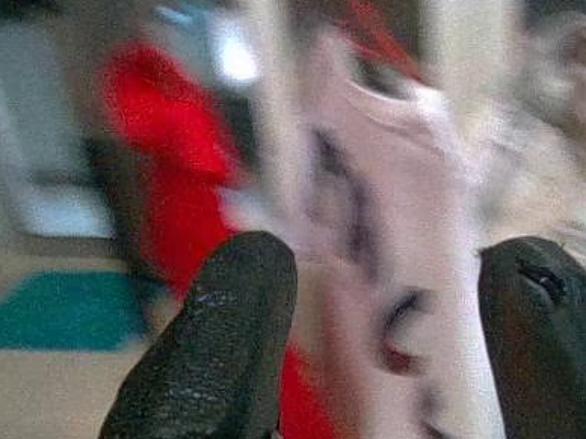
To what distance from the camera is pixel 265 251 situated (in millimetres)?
87

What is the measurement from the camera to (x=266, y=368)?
70 mm

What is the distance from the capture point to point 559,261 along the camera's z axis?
0.259 ft

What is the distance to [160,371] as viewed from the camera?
67mm

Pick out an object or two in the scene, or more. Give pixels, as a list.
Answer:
- red garment (166, 145)

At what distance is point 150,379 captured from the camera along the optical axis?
0.07 metres

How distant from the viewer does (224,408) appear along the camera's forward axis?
0.06m

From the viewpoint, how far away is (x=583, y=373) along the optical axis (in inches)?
2.50

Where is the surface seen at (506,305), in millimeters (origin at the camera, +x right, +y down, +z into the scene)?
(31, 12, 85)

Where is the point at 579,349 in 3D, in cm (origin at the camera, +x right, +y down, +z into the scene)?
(3.2, 1.5, 6.6)

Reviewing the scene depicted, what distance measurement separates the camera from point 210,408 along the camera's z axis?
0.06 metres
